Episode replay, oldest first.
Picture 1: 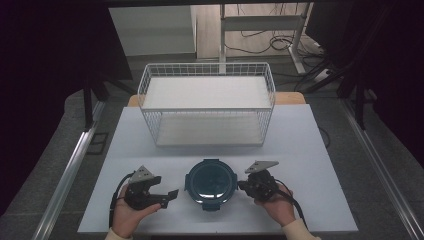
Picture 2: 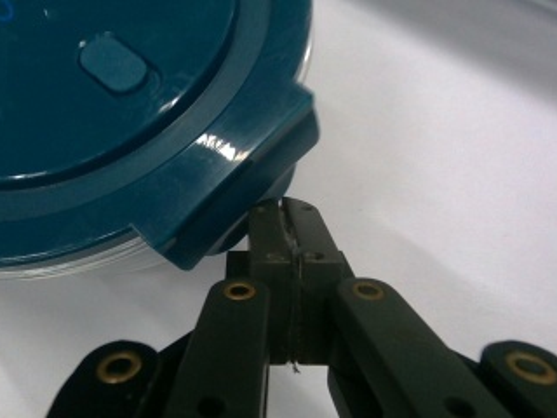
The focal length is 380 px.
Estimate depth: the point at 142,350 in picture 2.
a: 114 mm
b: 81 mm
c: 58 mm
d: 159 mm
c
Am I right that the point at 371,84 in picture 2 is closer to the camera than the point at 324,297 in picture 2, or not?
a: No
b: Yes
a
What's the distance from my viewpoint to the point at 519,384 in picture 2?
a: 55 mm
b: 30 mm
a
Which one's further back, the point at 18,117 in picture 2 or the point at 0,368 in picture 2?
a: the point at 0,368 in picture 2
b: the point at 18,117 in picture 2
a
